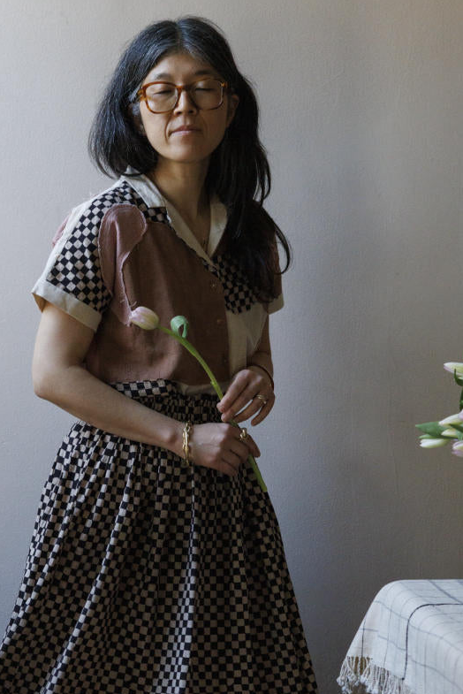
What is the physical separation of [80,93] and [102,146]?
241 mm

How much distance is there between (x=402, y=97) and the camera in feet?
7.18

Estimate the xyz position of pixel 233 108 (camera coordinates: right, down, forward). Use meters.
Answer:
(0.00, -0.40, 1.91)

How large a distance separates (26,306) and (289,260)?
0.50 meters

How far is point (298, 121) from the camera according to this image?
2155 millimetres

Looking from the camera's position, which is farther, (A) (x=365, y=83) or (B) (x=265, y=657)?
(A) (x=365, y=83)

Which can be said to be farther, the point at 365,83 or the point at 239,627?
the point at 365,83

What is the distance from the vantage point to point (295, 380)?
216 centimetres

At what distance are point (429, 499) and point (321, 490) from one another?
221 millimetres

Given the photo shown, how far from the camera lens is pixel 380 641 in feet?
5.21

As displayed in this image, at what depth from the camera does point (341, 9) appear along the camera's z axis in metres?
2.17

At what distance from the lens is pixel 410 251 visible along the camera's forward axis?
219 centimetres

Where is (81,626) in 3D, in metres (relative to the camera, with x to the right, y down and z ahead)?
(-0.23, 0.43, 1.69)

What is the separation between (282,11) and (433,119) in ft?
1.16

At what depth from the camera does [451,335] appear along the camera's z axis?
2.21 m

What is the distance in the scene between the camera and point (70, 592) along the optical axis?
5.69 feet

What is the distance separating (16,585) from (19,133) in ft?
2.75

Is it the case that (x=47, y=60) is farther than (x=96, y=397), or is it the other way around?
(x=47, y=60)

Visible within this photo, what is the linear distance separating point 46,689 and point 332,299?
922 millimetres

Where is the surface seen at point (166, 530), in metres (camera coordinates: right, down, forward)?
(-0.10, 0.29, 1.75)

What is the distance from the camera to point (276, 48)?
2.15 metres
